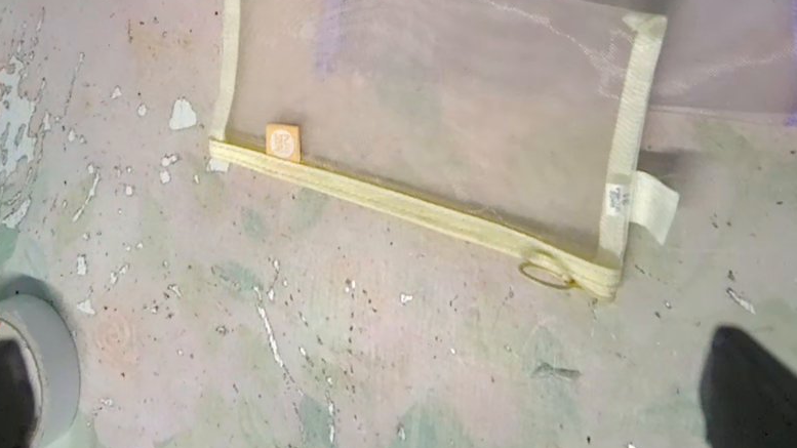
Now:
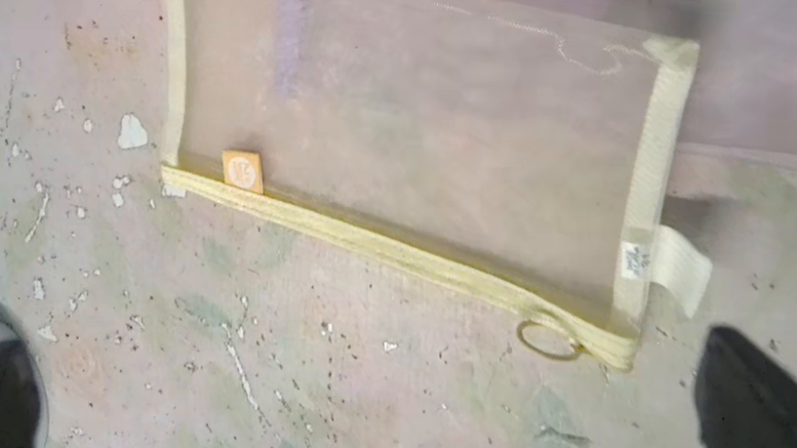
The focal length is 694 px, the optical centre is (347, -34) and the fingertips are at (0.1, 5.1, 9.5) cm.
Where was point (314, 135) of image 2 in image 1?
[348, 109]
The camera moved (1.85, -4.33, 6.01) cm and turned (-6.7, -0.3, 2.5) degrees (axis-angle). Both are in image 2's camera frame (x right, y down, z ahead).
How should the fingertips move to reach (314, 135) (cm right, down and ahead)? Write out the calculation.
Same point in image 1: (348, 109)
Lens distortion: small
Corrected for the turn = (348, 109) rotated by (6.7, 0.3, -2.5) degrees = (356, 26)
Parallax in y = 26 - 135 = -109 px
Pixels from centre = 26 - (-34) = 60 px
Depth = (focal length * move down - pixels from centre * move ahead) / parallax = (694 * (-4.33) - 60 * 6.01) / (-109) = (-3005.02 - 360.6) / (-109) = -3365.62 / (-109) = 30.9 cm
Right of the camera ~ -1.5 cm
Down from the camera ~ 7.0 cm
Offset = (right, down, depth) - fingertips = (-1.5, 7.0, 30.9) - (0.1, 5.1, 9.5) = (-1.6, 1.9, 21.4) cm
Between the fingers? no
